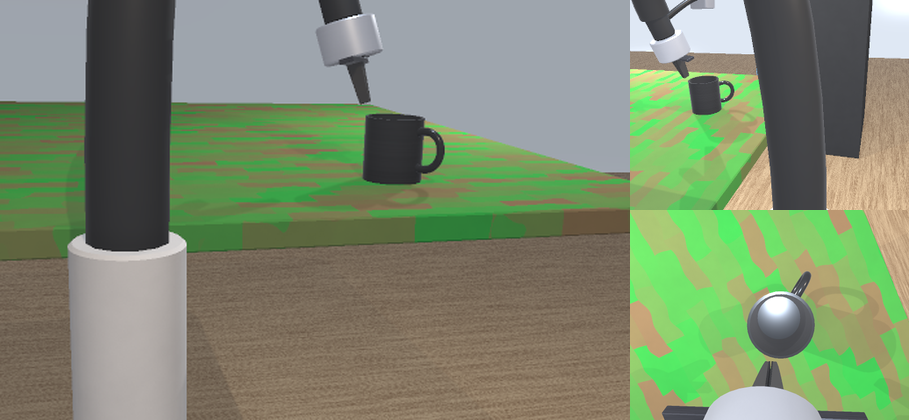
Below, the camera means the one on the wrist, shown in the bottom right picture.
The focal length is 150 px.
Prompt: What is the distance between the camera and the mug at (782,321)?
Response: Roughly 23.9 centimeters

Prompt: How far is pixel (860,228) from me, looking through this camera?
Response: Roughly 22.5 centimeters

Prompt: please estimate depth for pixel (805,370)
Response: Roughly 24.9 centimeters

